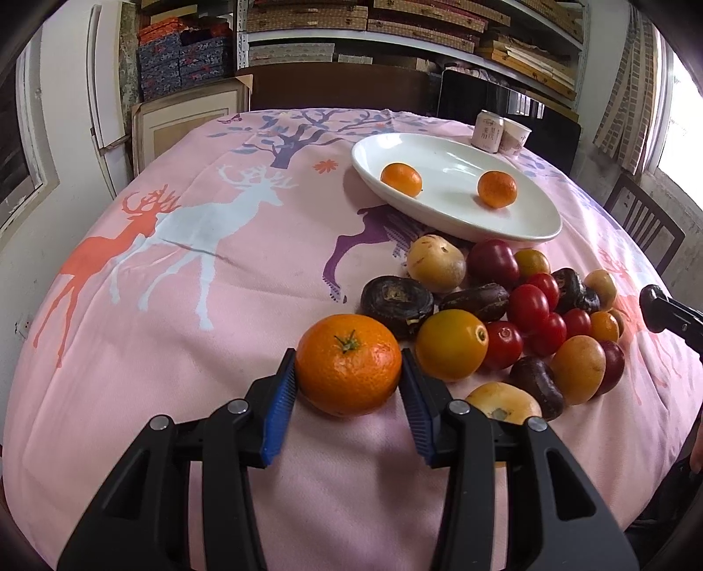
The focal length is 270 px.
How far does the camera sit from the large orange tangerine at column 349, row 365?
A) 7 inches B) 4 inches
B
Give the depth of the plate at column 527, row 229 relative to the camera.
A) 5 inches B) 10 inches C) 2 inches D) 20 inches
B
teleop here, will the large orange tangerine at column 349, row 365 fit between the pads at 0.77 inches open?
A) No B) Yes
A
